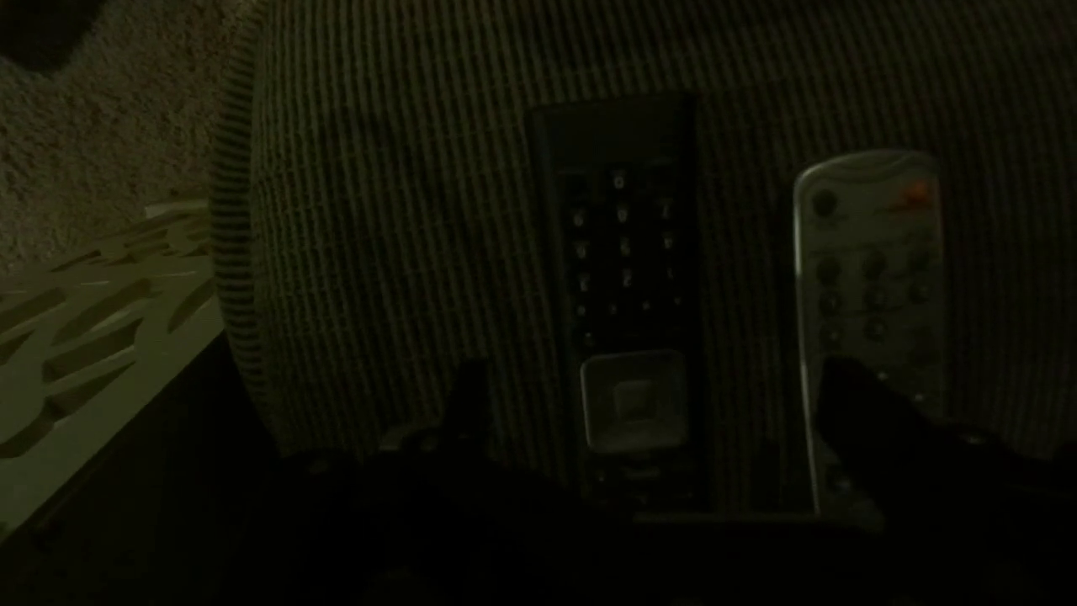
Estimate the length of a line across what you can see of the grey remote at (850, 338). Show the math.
Actual size ≈ 4.5 cm
Edges: (798, 341), (945, 334)
Size in pixels = √((945 − 798)² + (341 − 334)²) = 147 px
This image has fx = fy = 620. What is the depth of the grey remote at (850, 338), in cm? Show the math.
Distance from the camera = focal length × actual size ÷ size in pixels = 620 × 4.5 ÷ 147 = 19.0 cm
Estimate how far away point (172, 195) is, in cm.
84.0
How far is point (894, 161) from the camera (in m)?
0.187
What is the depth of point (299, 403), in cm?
23.2
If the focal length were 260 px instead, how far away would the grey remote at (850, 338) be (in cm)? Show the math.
Distance from the camera = focal length × actual size ÷ size in pixels = 260 × 4.5 ÷ 147 = 8.0 cm
